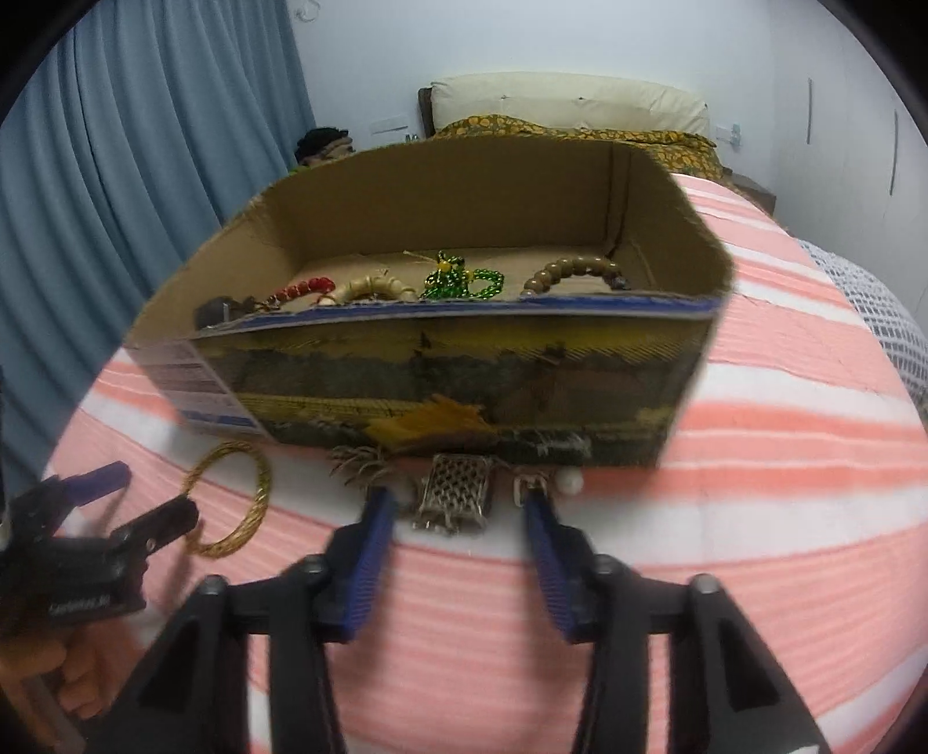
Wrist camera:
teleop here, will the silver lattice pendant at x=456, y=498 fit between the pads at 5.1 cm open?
Yes.
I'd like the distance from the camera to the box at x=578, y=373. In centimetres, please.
9.9
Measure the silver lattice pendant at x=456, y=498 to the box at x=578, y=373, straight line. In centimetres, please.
6.8
